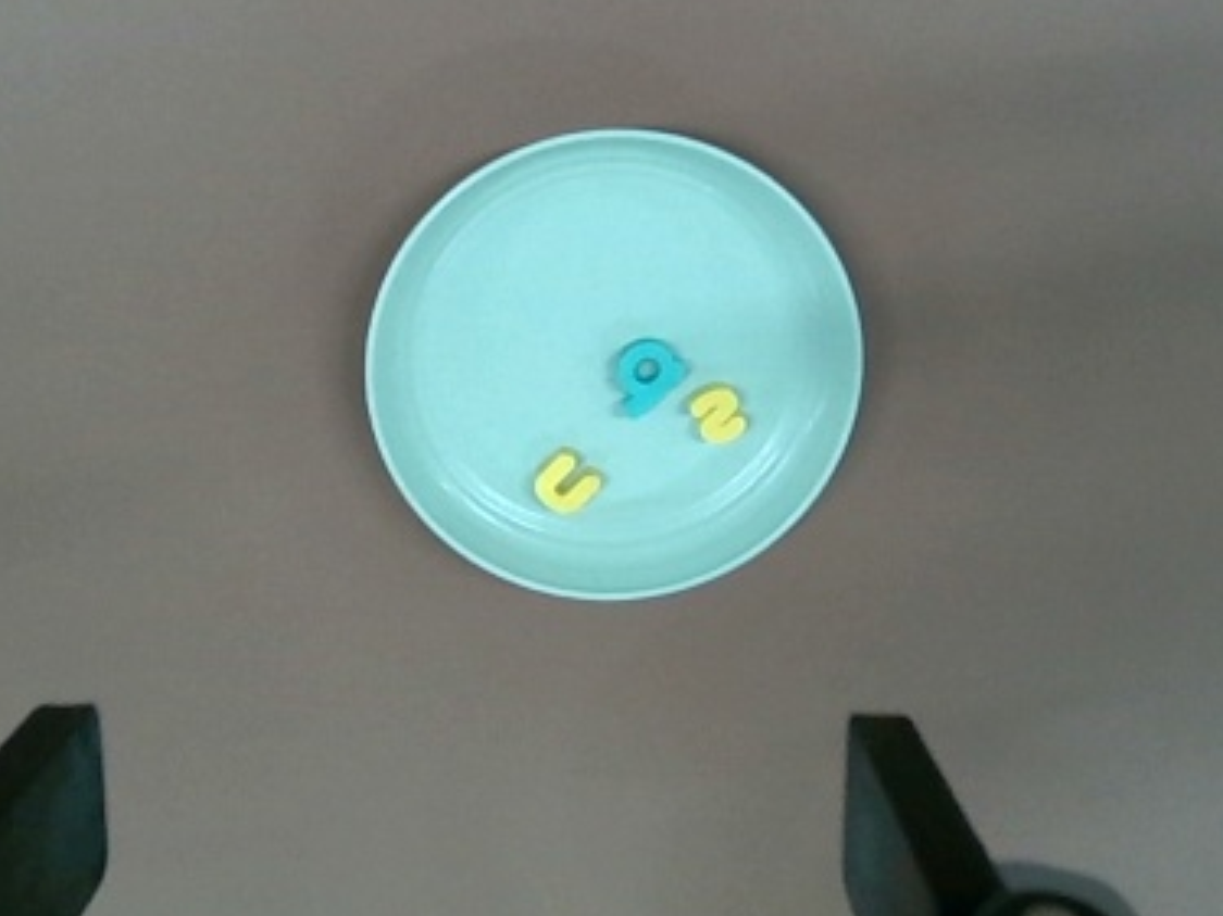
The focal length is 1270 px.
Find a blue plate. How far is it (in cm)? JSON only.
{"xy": [614, 356], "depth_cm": 52.3}
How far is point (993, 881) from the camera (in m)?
0.116
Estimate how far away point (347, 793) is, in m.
0.579
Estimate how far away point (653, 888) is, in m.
0.598
